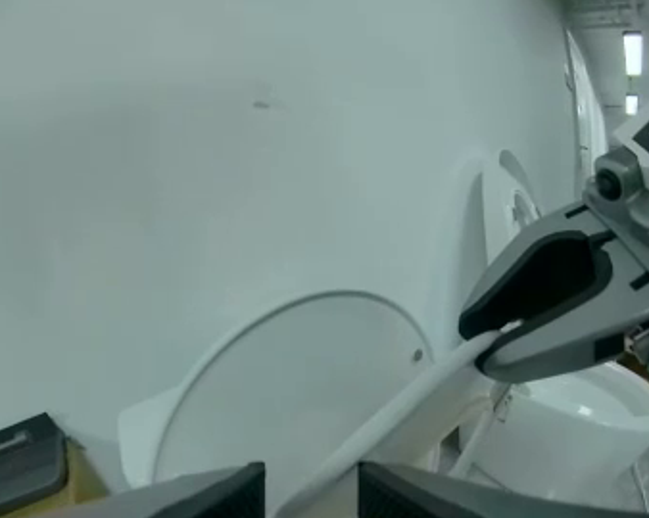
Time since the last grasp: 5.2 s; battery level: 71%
[request] Seen from the camera, which is farther off, pixel column 300, row 250 or pixel column 210, row 160?
[reply] pixel column 300, row 250
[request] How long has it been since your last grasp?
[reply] 5.2 s
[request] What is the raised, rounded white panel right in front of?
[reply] A plain pale wall
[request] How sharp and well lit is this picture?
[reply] It is evenly lit with a cool greenish tint, but somewhat soft and low in detail.
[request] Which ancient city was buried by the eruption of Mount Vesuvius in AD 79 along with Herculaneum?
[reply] Pompeii
[request] Find the depth of pixel column 358, row 353. Answer in cm. No need to be exact. Spell it out.
[reply] twenty-six centimetres
[request] How distant is the lid @ column 267, row 398 from pixel column 148, row 175, in cm? No need to be exact. Spell it out.
[reply] thirty-two centimetres
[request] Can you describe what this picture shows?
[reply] In a restroom, a grey and black robot gripper on the right holds the edge of a white toilet seat, with the raised lid behind it and a pale wall beyond.
[request] Distance from camera: which is greater, the lid @ column 267, row 398 or pixel column 185, row 330?
[reply] pixel column 185, row 330
